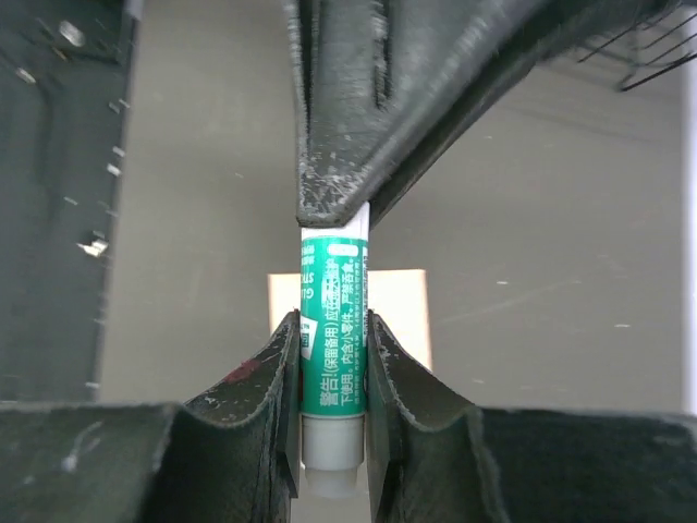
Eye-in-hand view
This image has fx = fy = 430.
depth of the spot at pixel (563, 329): 50.8cm.
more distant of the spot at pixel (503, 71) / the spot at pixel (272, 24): The spot at pixel (272, 24).
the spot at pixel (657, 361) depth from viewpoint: 55.0cm.
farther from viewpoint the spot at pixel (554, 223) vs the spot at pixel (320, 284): The spot at pixel (554, 223).
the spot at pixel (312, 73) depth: 10.9cm.
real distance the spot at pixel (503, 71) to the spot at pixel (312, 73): 5.6cm.
